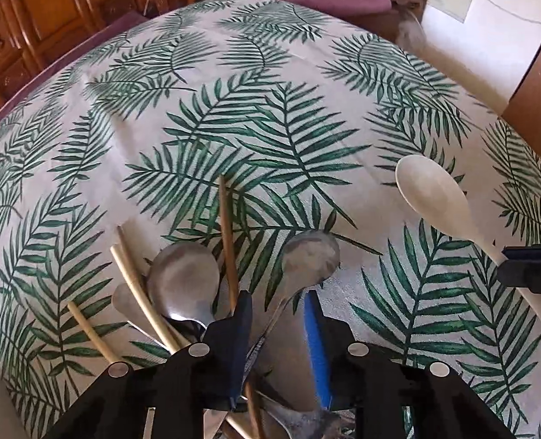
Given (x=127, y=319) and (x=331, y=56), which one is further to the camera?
(x=331, y=56)

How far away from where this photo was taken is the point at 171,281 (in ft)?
0.452

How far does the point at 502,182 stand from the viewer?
0.577 ft

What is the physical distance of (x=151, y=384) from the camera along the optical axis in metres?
0.066

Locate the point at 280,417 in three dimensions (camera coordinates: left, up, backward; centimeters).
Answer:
(-0.4, -9.3, -10.2)

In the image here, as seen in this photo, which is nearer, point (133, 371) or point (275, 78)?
point (133, 371)

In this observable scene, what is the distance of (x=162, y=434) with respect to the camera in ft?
0.142

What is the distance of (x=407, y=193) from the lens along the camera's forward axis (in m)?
0.135

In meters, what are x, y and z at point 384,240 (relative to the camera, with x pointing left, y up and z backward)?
(-0.069, -0.013, -0.153)

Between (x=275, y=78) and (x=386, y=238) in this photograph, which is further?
(x=275, y=78)

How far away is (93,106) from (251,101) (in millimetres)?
182

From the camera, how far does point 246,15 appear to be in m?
0.330

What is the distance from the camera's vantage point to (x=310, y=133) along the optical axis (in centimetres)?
19.5

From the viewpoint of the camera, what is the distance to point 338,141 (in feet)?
0.627

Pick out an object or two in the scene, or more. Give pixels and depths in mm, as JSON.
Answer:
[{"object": "metal spoon", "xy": [306, 258], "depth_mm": 149}]

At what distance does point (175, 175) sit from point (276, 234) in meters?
0.083

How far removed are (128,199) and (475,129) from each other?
322 millimetres

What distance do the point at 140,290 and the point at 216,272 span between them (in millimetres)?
47
